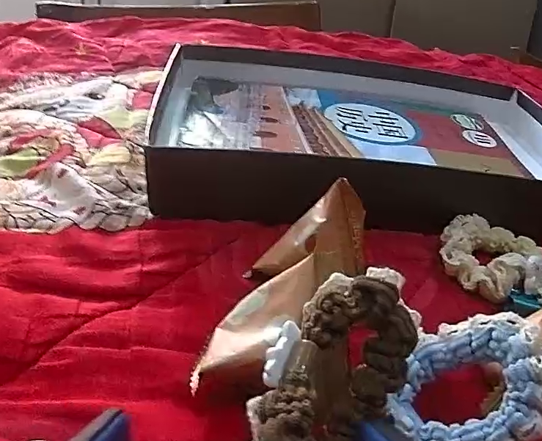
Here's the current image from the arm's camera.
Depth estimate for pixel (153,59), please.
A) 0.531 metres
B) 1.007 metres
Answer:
A
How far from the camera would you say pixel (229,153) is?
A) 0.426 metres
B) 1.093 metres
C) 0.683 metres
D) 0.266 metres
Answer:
D
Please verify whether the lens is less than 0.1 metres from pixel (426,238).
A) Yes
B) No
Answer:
B
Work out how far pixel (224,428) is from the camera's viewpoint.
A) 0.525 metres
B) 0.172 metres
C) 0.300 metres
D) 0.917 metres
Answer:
B
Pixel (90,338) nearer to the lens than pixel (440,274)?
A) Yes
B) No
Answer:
A
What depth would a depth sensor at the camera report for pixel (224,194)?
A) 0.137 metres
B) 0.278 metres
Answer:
B
